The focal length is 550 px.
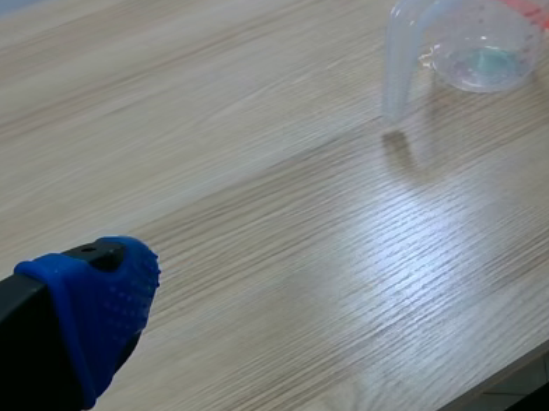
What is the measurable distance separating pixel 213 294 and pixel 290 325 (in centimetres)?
5.2

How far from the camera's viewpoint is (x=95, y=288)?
9.4 cm

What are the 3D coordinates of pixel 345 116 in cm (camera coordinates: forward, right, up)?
(40.8, 5.2, 6.5)

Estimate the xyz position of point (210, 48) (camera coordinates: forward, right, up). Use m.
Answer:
(0.507, -0.056, 0.140)

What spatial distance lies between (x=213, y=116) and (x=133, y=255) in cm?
34.3

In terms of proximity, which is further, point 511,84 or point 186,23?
point 186,23

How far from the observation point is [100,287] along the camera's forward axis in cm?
9.5

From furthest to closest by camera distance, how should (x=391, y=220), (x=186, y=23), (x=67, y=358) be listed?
(x=186, y=23) > (x=391, y=220) > (x=67, y=358)

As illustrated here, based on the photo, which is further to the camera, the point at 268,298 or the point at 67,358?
the point at 268,298

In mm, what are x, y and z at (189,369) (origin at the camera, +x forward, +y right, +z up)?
(293, -45, -87)

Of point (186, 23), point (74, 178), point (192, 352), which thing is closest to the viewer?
point (192, 352)

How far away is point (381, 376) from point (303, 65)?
0.283 m

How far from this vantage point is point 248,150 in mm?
403

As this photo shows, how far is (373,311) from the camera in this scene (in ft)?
0.963

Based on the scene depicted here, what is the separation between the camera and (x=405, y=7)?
0.350 m

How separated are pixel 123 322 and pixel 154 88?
0.401 m

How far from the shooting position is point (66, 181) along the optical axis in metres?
0.418

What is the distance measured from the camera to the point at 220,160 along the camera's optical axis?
0.402m

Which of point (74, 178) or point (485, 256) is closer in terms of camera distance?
point (485, 256)

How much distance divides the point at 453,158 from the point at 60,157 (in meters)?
0.291

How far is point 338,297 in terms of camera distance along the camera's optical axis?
0.304 metres

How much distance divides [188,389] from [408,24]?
0.256 m

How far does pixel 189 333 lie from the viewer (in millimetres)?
308
